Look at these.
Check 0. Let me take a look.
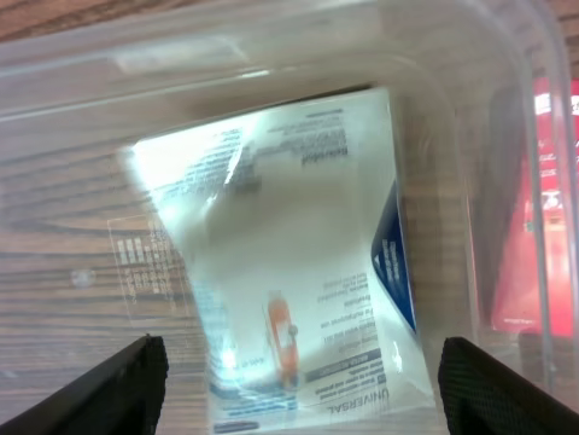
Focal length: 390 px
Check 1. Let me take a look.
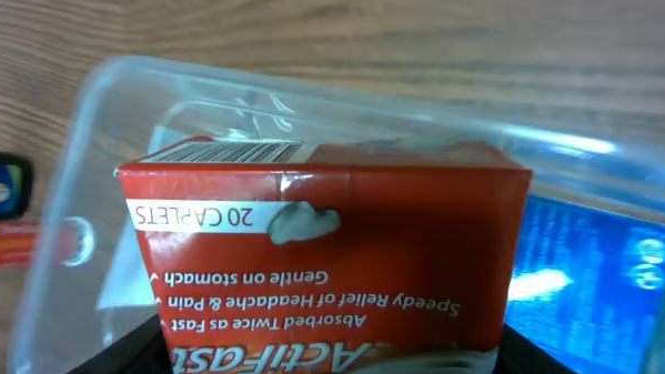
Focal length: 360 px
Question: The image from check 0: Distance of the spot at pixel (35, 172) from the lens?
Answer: Depth: 7 inches.

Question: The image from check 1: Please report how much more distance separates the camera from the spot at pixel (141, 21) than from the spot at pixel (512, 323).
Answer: Around 5 inches deeper.

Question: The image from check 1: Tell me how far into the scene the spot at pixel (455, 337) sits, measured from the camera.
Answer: Roughly 3 inches.

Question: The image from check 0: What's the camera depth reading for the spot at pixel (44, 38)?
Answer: It's roughly 7 inches from the lens.

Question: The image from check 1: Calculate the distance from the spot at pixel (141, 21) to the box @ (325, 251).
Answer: Roughly 11 inches.

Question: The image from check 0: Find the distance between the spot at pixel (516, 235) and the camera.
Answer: 6 inches or so.

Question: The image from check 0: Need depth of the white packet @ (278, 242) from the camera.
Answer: That's 5 inches.

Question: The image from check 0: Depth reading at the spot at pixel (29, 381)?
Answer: Looks like 8 inches.

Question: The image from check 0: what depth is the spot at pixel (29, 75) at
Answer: That's 7 inches.

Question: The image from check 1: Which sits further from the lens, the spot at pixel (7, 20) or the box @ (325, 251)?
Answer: Looks like the spot at pixel (7, 20).

